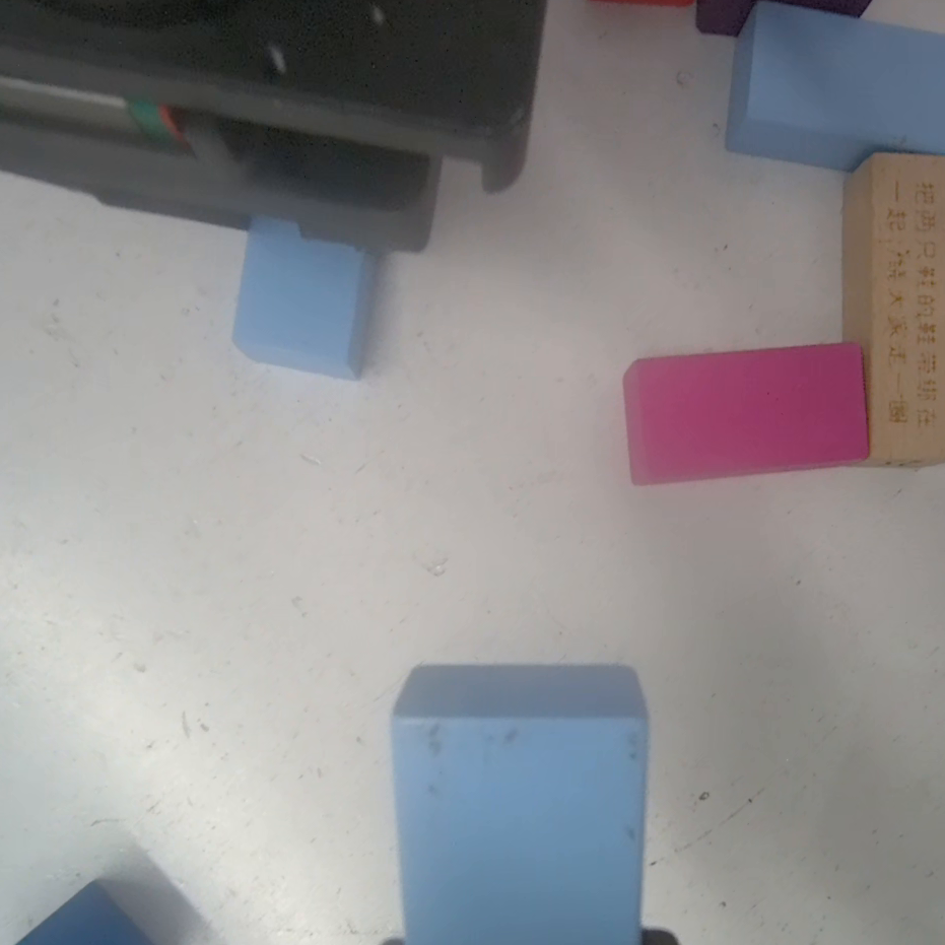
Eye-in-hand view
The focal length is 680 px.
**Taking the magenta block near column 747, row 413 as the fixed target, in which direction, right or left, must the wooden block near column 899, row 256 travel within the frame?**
left

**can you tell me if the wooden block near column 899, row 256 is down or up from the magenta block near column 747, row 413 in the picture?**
up

